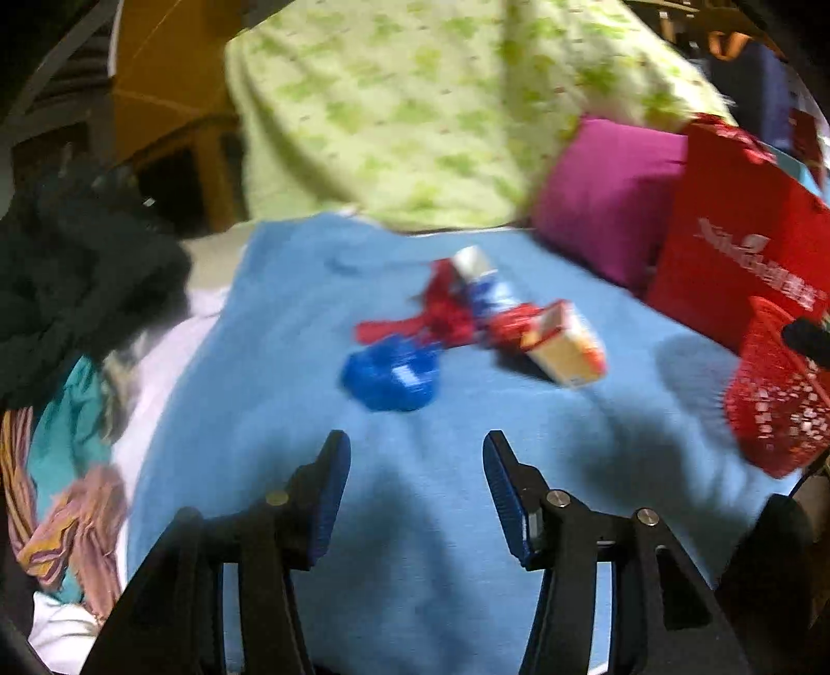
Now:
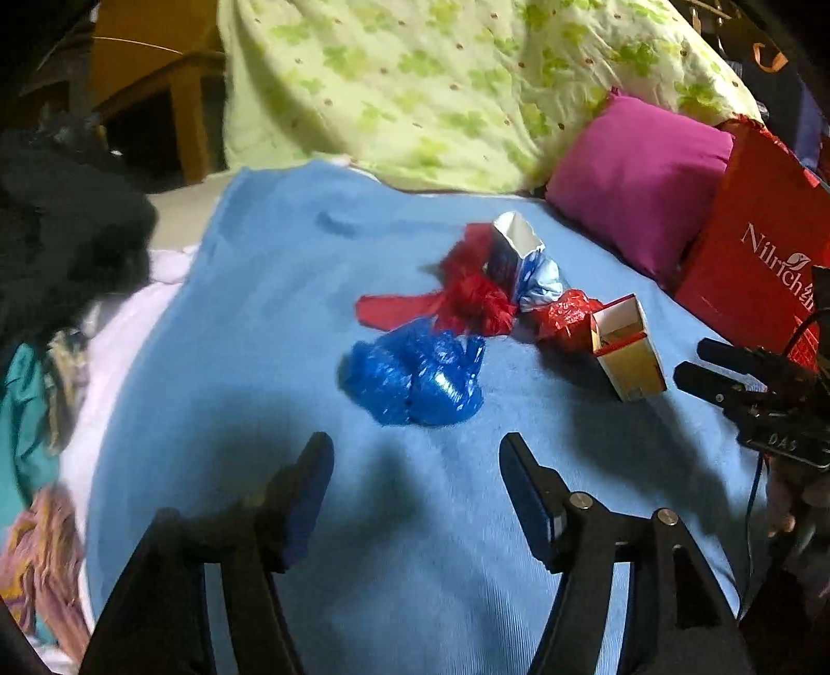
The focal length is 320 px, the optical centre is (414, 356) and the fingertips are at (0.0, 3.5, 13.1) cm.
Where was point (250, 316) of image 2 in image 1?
[273, 343]
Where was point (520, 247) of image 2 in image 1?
[477, 272]
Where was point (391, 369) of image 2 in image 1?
[372, 369]
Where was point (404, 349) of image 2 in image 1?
[382, 352]
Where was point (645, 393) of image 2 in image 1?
[583, 381]
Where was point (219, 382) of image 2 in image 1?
[249, 392]
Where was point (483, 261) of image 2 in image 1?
[449, 288]
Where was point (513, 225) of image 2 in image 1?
[473, 255]
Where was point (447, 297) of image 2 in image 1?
[425, 319]
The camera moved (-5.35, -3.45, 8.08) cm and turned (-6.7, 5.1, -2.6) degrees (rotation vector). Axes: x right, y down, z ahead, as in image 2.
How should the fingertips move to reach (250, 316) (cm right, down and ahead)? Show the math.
In image 1: (273, 343)
Lens distortion: large, but it mostly cancels out here
With the camera's turn undone = (273, 343) rotated by (6.7, -5.1, 2.6) degrees = (237, 296)
Disparity in y = 296 - 316 = -20 px
Pixels from centre = 296 - 356 = -60 px
Depth = (focal length × move down - pixels from centre × move ahead) / disparity = (320 × (-3.45) - (-60) × 8.08) / (-20) = (-1104 - (-484.8)) / (-20) = -619.2 / (-20) = 31.0 cm
Right of the camera ≈ -17.7 cm
Down from the camera ≈ -4.2 cm
Offset = (right, down, depth) - fingertips = (-17.7, -4.2, 31.0) - (0.0, 3.5, 13.1) = (-17.7, -7.7, 17.9) cm
Would the fingertips close on that exact spot? no
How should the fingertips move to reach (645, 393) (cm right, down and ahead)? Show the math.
In image 1: (583, 381)
Lens distortion: too large to triangulate
Depth by eye ≈ 22.3 cm
Right of the camera ≈ 20.0 cm
Down from the camera ≈ 3.3 cm
Offset = (right, down, depth) - fingertips = (20.0, 3.3, 22.3) - (0.0, 3.5, 13.1) = (20.0, -0.2, 9.2) cm
Would the fingertips close on that exact spot? no
